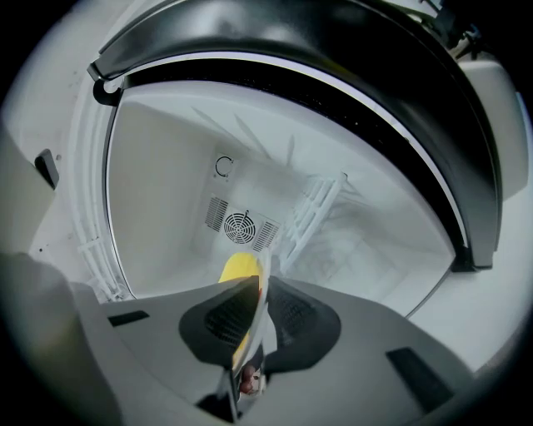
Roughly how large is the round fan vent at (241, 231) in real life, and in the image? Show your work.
Real size ≈ 8.2 cm
Edge pixels: (232, 213), (247, 242)
Size in the image = √((247 - 232)² + (242 - 213)²) = 33 px
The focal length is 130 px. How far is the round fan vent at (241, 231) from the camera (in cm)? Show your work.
Depth = focal length × real size / size in the image = 130 × 8.2 / 33 = 32.3 cm
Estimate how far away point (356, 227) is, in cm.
25.1
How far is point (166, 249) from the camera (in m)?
0.26
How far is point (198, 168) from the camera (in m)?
0.25
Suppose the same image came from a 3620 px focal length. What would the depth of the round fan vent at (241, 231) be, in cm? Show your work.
Depth = focal length × real size / size in the image = 3620 × 8.2 / 33 = 899.5 cm
